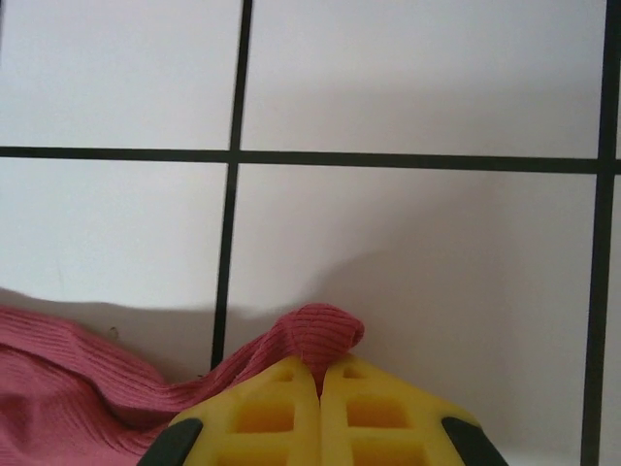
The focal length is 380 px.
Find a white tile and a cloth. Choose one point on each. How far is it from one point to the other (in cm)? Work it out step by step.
White tile: pixel (428, 77), depth ≈ 10.5 cm
Cloth: pixel (82, 402), depth ≈ 11.9 cm
Offset across the image ≈ 14.1 cm
Depth offset = 11.9 - 10.5 = 1.4 cm
Straight-line distance = √(offset across the image² + depth offset²) = √(14.1² + 1.4²) = 14.2 cm
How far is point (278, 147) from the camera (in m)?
0.114
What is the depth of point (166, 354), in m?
0.119
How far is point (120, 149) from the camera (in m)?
0.127
